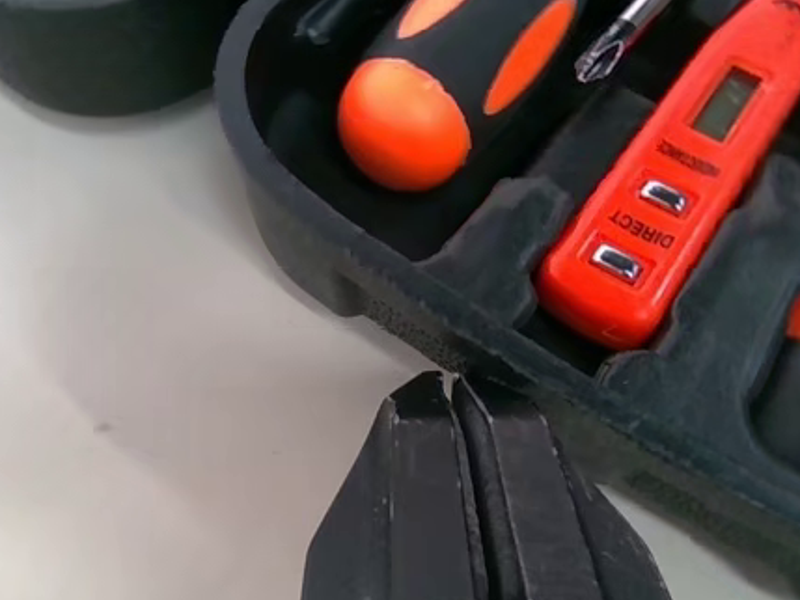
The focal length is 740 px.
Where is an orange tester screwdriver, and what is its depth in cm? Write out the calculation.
Location: (700, 174)
Edge pixels: (665, 95), (762, 155)
Span in the image = √((762 - 665)² + (155 - 95)²) = 114 px
Actual span ≈ 1.7 cm
Depth = focal length × actual span / span in the image = 740 × 1.7 / 114 = 11.0 cm
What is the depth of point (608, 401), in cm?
8.3
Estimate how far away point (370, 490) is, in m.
0.073
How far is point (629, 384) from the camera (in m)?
0.089
